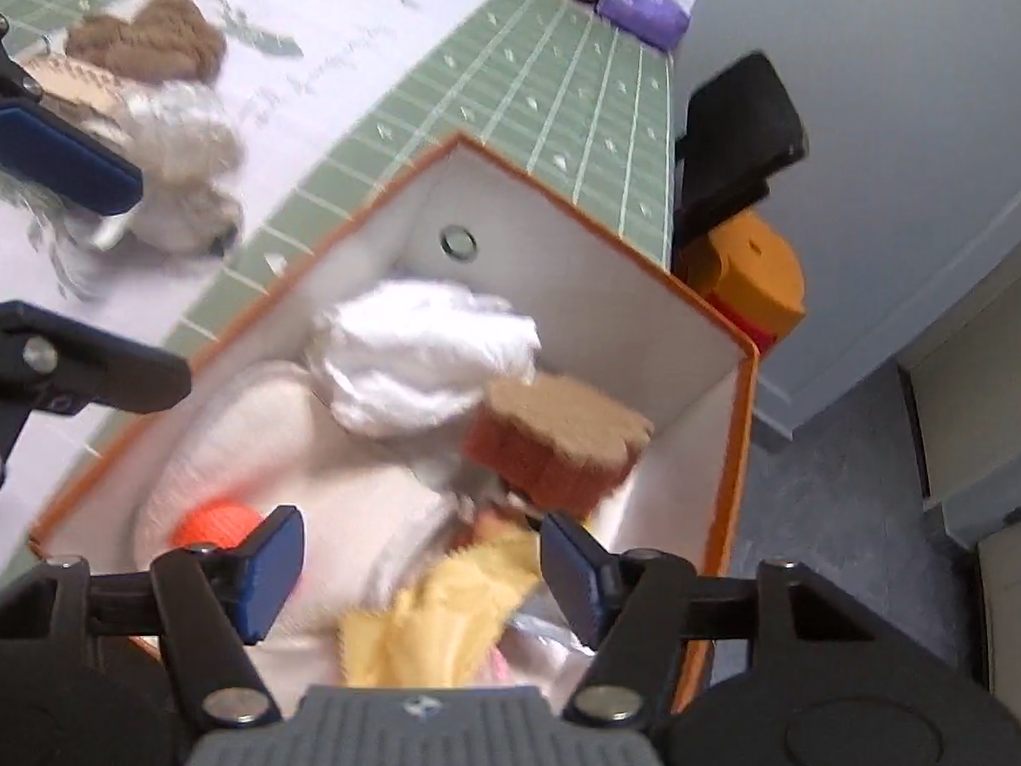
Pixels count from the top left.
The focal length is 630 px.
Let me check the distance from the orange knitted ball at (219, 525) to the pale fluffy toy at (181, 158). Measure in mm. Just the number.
187

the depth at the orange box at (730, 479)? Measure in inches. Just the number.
10.6

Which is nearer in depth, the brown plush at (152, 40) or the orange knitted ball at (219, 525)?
orange knitted ball

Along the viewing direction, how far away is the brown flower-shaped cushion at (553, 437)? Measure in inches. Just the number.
10.9

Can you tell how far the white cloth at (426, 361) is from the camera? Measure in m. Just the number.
0.304

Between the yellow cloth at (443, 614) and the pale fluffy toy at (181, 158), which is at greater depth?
pale fluffy toy

